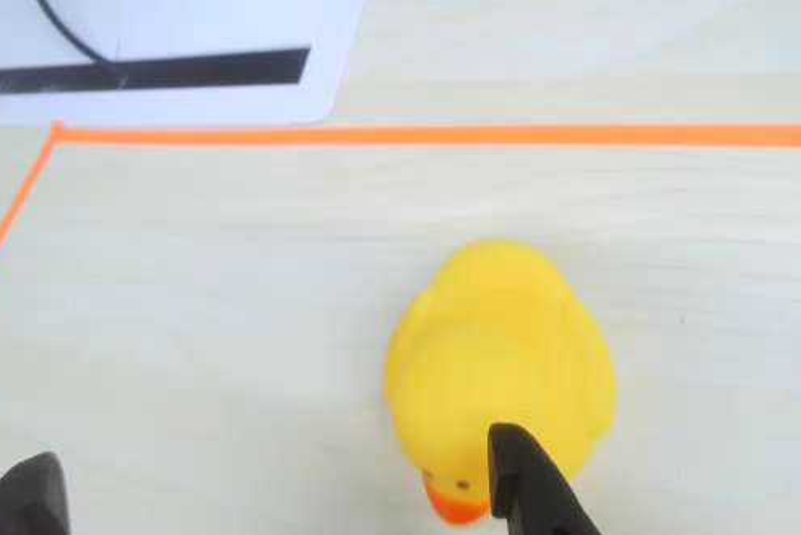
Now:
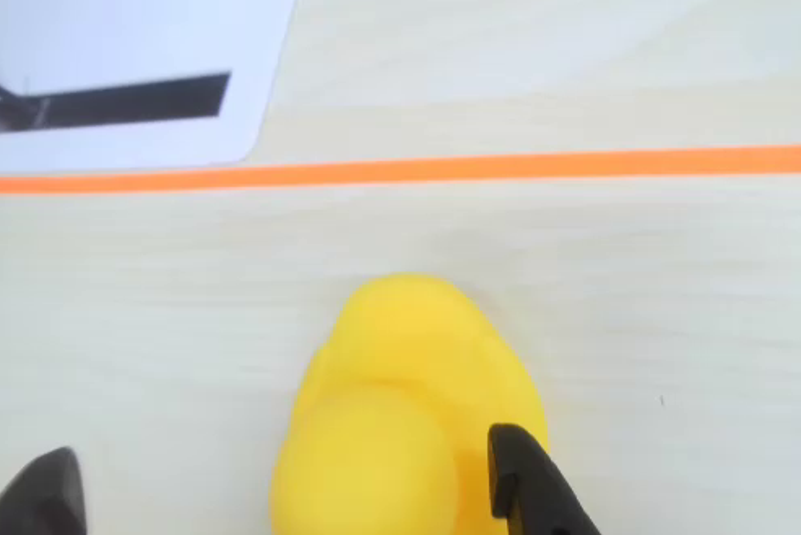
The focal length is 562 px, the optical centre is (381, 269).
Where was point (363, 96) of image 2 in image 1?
[431, 70]
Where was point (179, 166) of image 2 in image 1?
[261, 126]
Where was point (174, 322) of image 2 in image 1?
[258, 255]
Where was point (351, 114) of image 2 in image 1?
[421, 85]
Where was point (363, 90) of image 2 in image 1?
[431, 65]
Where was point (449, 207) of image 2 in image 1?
[508, 165]
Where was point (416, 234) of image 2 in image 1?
[478, 187]
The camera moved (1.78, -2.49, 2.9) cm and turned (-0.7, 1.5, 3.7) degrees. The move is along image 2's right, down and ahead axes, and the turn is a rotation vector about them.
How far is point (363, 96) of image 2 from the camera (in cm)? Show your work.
In image 1: (431, 70)
Lens distortion: small
With the camera's turn undone = (431, 70) rotated by (0.7, -1.5, -3.7) degrees = (403, 60)
Parallax in x = 403 - 363 = 40 px
Pixels from centre = 403 - 381 = 22 px
Depth = (focal length · move right - pixels from centre · move ahead) / parallax = (562 · 1.78 - 22 · 2.9) / 40 = (1000.36 - 63.8) / 40 = 936.56 / 40 = 23.4 cm
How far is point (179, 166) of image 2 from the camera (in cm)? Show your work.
In image 1: (261, 126)
Lens distortion: small
With the camera's turn undone = (261, 126) rotated by (0.7, -1.5, -3.7) degrees = (236, 126)
Parallax in x = 236 - 179 = 57 px
Pixels from centre = 236 - 381 = -145 px
Depth = (focal length · move right - pixels from centre · move ahead) / parallax = (562 · 1.78 - (-145) · 2.9) / 57 = (1000.36 - (-420.5)) / 57 = 1420.86 / 57 = 24.9 cm
